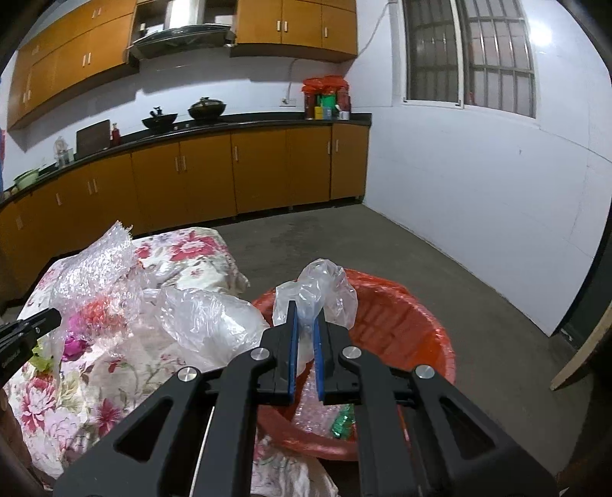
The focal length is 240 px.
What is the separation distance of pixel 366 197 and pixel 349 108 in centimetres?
91.7

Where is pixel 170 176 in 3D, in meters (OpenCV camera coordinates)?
(-0.970, -0.520, 1.440)

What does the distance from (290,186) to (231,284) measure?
4.960 ft

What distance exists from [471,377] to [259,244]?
1.398 metres

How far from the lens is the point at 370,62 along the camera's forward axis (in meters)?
1.543

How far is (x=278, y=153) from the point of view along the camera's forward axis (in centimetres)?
168.6

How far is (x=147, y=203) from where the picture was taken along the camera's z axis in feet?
4.745

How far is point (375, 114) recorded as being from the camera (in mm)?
1731

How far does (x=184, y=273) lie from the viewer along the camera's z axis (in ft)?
1.284

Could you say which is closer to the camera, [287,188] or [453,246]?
[453,246]

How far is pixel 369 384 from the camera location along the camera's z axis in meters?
0.061

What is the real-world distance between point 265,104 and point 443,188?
173.2 centimetres

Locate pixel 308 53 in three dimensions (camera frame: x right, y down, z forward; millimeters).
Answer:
(25, -1827, 1653)

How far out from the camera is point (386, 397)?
55 mm

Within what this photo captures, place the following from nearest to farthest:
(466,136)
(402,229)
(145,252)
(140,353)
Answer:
(140,353), (145,252), (466,136), (402,229)

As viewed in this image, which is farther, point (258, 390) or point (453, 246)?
point (453, 246)

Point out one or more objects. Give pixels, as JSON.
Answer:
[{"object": "clear plastic bag", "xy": [325, 286]}]

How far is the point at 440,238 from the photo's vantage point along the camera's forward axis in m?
1.430
